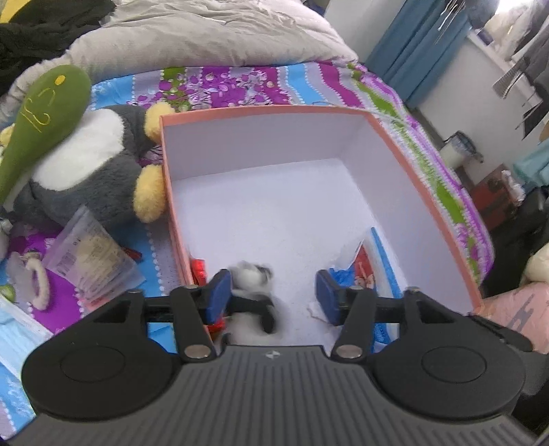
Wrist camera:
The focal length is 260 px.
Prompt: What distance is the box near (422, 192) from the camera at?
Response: About 30.4 cm.

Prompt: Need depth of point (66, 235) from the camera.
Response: About 19.1 cm.

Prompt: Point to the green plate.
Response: I can't see the green plate here.

